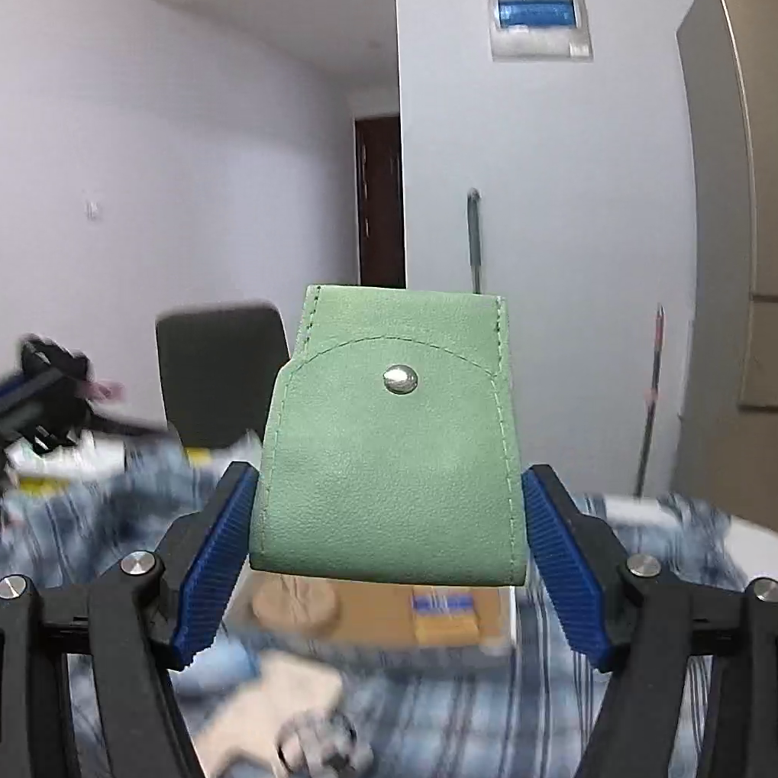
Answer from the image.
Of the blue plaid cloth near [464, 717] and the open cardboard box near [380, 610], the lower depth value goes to the blue plaid cloth.
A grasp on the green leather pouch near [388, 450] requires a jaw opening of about 68 mm.
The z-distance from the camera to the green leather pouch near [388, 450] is 120 mm.
